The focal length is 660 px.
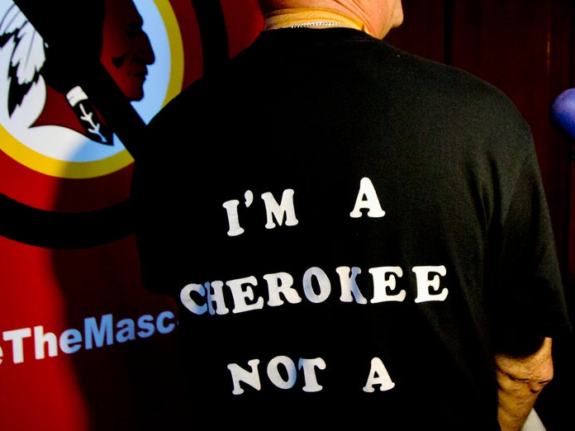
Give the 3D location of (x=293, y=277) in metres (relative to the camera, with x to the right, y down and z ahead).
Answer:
(0.01, 0.08, 0.92)

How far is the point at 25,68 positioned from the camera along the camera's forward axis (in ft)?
4.37

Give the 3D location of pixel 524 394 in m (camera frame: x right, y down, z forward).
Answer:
(0.39, 0.29, 1.11)

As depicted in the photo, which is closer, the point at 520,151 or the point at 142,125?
the point at 520,151

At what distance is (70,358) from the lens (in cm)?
145

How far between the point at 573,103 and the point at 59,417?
1206mm

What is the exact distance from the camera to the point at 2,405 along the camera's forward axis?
1.38 m

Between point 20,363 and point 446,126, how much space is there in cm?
102

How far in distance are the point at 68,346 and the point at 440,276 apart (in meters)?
0.89

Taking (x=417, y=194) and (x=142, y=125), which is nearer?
(x=417, y=194)

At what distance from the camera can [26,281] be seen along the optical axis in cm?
138

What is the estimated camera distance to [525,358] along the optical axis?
3.53ft

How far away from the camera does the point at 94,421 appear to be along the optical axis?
149cm

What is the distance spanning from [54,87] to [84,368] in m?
0.61

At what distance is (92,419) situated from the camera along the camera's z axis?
4.87 feet

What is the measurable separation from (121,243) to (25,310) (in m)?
0.24

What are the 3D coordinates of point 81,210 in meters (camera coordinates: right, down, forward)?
(-0.45, -0.01, 1.43)

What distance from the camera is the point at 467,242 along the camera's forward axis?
912 mm

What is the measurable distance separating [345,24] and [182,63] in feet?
2.10

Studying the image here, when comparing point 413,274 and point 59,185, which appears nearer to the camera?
point 413,274

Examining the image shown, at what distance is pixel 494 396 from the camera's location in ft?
3.32
